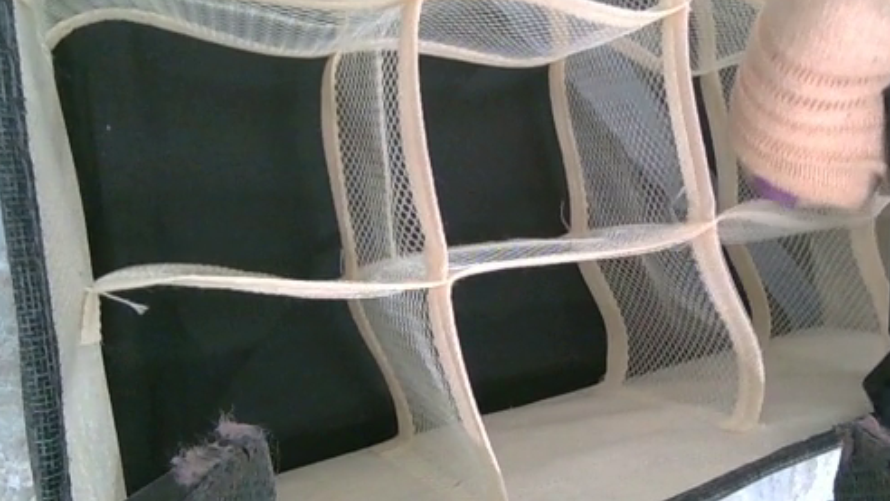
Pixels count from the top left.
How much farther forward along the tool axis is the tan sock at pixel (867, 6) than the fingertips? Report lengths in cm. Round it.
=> Approximately 9 cm.
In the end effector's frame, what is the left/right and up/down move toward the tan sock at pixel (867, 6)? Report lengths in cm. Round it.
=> You'd move 7 cm right and 4 cm up.
